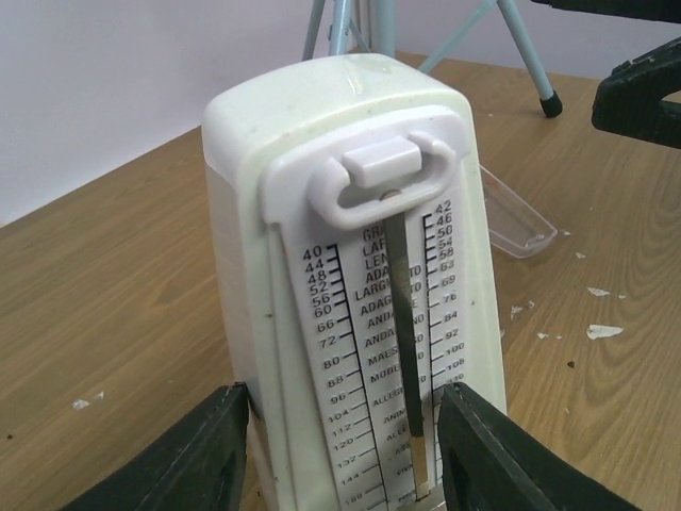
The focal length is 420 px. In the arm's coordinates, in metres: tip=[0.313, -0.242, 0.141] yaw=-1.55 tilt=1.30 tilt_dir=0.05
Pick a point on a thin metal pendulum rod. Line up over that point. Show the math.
Thin metal pendulum rod: at (394, 226)
Spot straight below the gripper: (342, 409)
Offset right in the picture ≈ 0.013 m
Offset up in the picture ≈ 0.004 m
Picture right, in the arm's axes = (cos(yaw), sin(yaw)) = (cos(-1.55), sin(-1.55)) = (0.021, -1.000)
Picture up, in the arm's axes = (-sin(yaw), cos(yaw)) = (1.000, 0.021)
Move = offset right × picture right + offset up × picture up = 0.013 × (0.021, -1.000) + 0.004 × (1.000, 0.021) = (0.004, -0.013) m
New position = tip + move = (0.313, -0.242) + (0.004, -0.013) = (0.317, -0.255) m
Length of the move = √(0.004² + (-0.013)²) = 0.014 m
Lined up before the move (within 0.02 m)? 0.014 < 0.02, so yes
